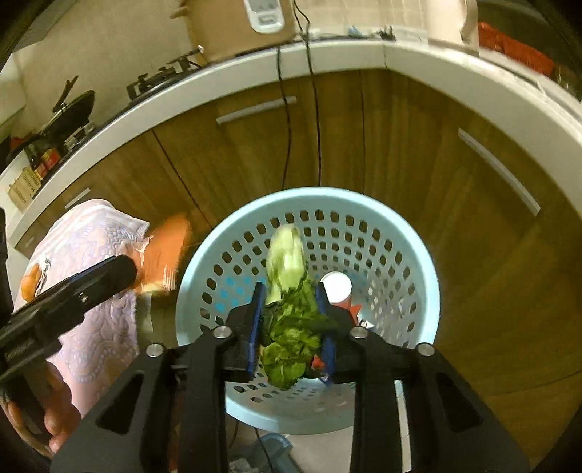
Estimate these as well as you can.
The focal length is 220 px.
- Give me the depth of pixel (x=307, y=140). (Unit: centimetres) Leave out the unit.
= 40.5
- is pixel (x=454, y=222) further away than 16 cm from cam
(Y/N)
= Y
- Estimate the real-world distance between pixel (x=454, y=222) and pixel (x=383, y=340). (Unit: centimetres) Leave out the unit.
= 30.7
